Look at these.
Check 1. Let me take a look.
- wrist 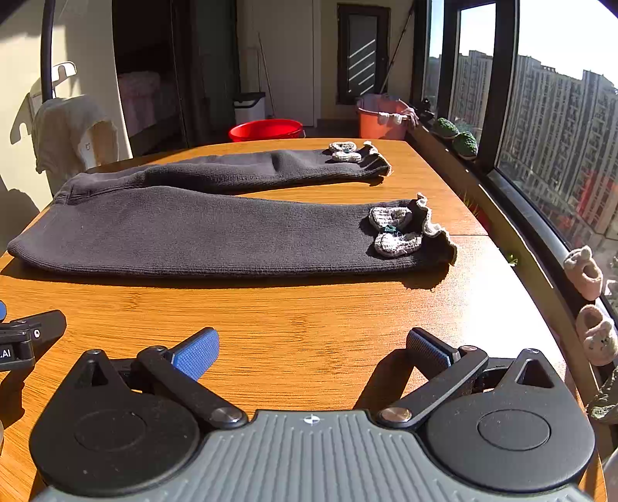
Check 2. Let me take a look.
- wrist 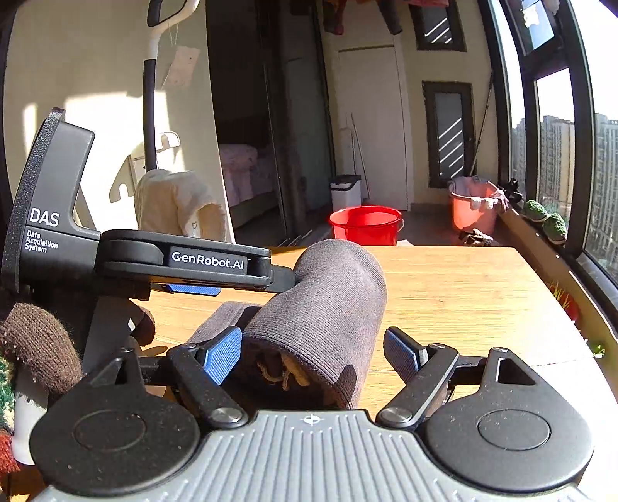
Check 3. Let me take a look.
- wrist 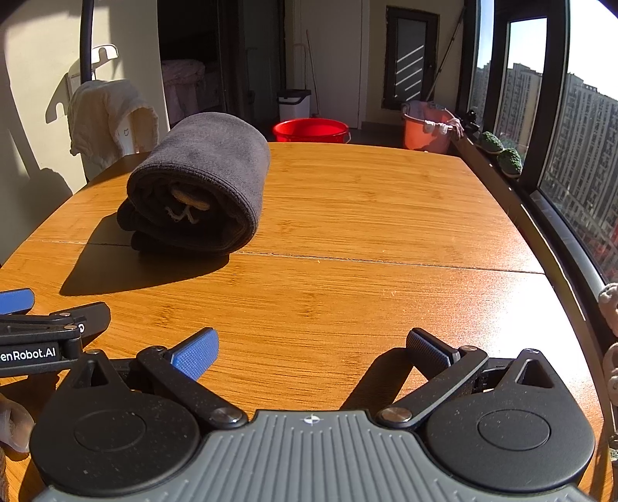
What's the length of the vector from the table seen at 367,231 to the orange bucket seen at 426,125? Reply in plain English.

About 1.76 metres, straight-line.

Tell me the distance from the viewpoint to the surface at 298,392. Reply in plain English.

The surface at 298,392 sits about 0.13 metres away.

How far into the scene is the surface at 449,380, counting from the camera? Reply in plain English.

0.07 metres, roughly.

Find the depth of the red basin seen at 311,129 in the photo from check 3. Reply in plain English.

1.31 metres.

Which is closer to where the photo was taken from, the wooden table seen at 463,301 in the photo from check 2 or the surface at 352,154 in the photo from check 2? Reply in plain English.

Closer: the wooden table seen at 463,301 in the photo from check 2

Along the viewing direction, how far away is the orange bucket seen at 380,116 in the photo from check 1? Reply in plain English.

It's roughly 1.69 metres from the lens.

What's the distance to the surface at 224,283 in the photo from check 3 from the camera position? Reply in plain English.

Approximately 0.19 metres.

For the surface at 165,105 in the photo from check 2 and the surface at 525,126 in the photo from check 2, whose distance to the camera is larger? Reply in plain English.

That's the surface at 525,126 in the photo from check 2.

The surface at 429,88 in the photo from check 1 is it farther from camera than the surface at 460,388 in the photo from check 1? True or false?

true

